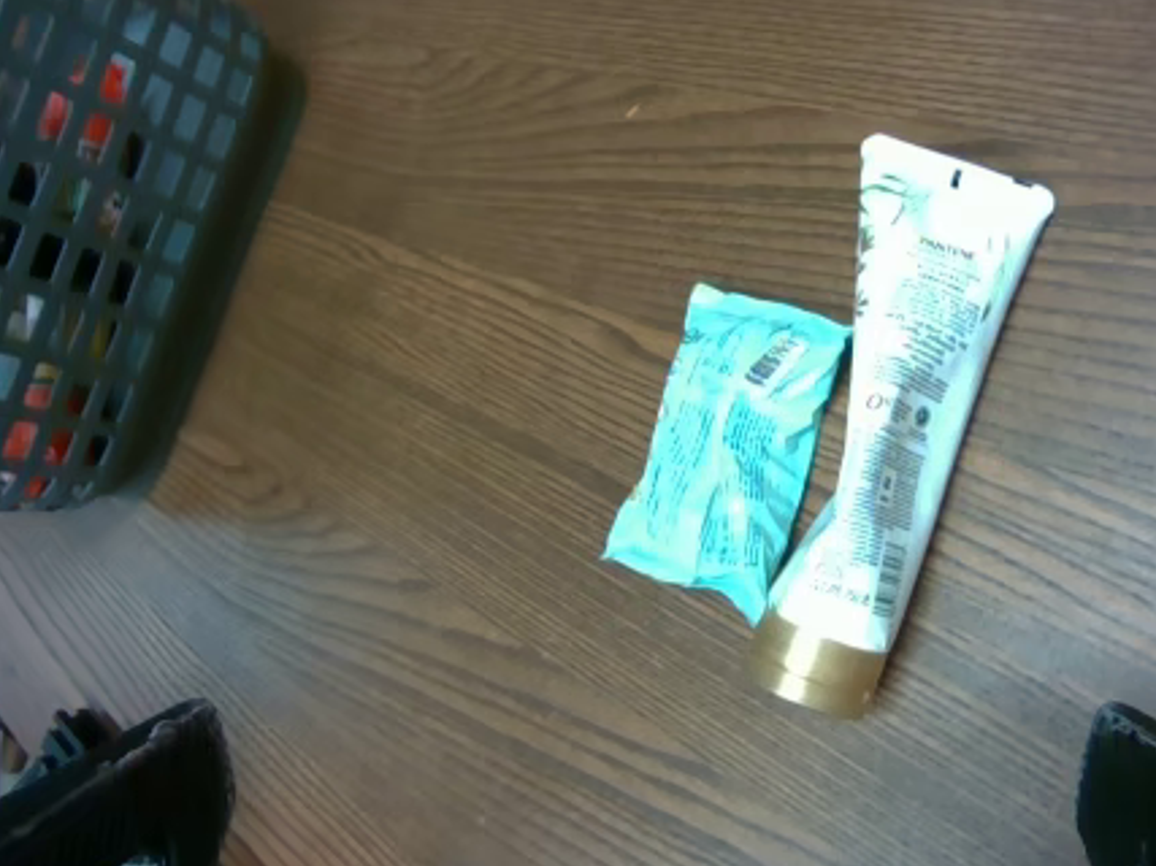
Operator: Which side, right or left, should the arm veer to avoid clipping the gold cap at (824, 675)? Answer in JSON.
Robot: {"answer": "left"}
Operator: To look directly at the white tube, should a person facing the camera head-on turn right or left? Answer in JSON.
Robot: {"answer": "left"}
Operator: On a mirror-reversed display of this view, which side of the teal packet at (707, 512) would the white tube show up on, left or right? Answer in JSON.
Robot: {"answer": "left"}
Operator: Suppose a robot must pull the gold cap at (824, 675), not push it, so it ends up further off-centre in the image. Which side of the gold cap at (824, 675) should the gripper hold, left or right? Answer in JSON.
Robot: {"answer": "right"}
